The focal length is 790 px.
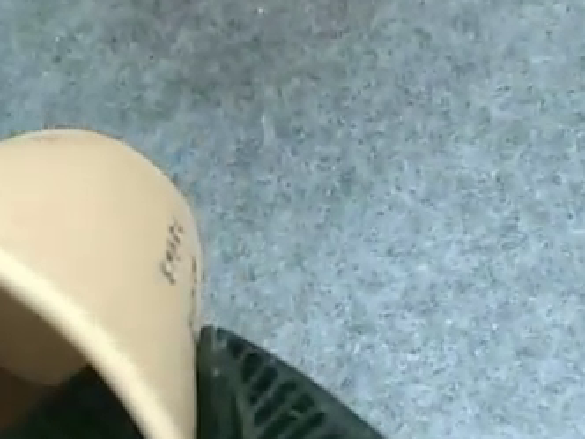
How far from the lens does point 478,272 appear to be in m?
0.230

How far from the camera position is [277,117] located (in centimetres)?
23.0

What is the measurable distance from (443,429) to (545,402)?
30mm

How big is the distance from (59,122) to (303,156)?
2.80 inches

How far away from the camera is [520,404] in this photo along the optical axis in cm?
22.7

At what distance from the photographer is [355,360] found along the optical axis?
0.225 m

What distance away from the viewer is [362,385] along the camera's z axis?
22.4 cm

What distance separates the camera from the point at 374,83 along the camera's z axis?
23.2 cm

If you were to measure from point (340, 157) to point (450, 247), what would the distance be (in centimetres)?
4.0

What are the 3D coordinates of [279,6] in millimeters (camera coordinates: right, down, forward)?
(-4, -63, 232)

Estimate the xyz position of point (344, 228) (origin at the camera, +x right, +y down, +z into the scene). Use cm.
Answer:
(1.5, 0.2, 22.8)

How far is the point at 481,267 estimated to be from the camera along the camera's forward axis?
230 millimetres

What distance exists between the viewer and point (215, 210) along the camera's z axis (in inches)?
8.89

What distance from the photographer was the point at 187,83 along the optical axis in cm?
22.9

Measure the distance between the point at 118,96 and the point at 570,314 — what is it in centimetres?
14.3

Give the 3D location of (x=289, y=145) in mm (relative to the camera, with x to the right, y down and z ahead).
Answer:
(-1, -21, 229)

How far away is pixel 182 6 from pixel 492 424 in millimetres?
148

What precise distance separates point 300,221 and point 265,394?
0.376 ft
